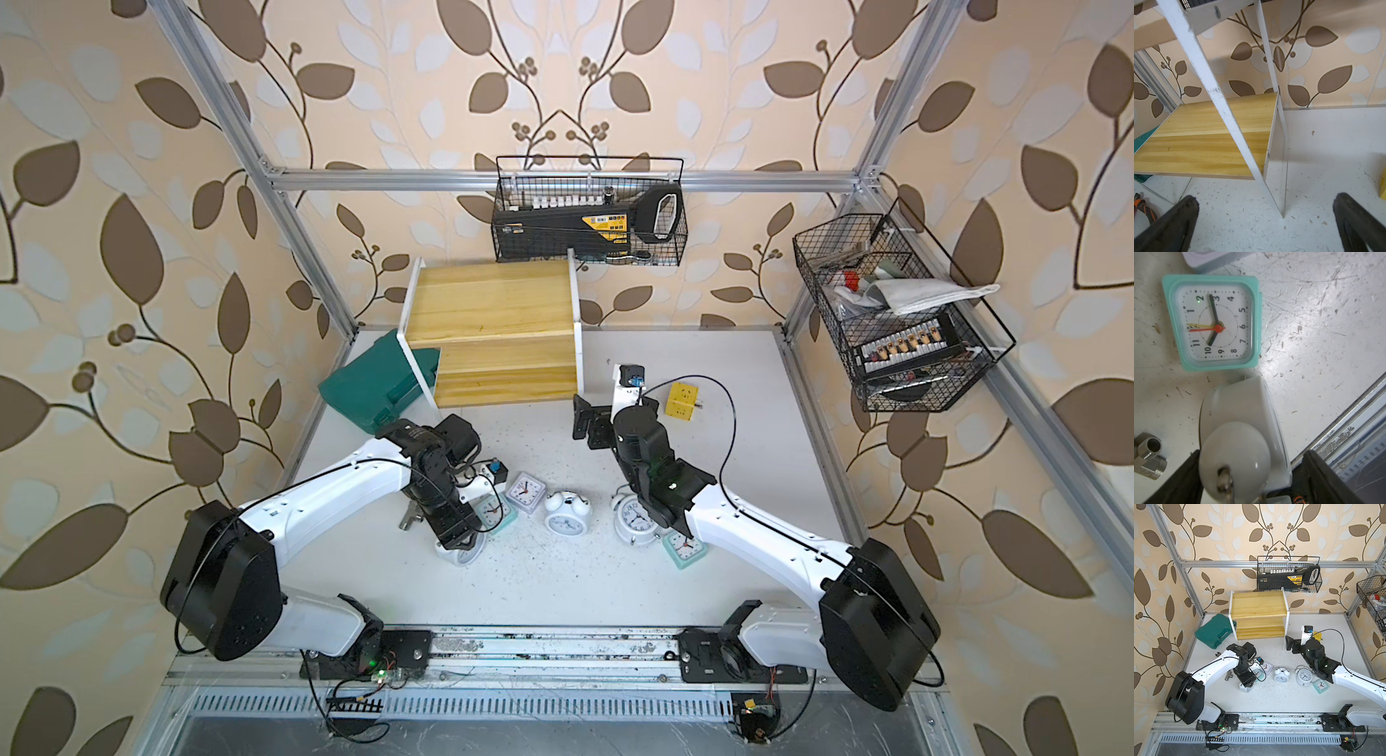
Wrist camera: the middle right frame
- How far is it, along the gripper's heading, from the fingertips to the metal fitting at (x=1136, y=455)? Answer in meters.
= 0.032
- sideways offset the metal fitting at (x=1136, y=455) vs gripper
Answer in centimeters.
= left: 12.0
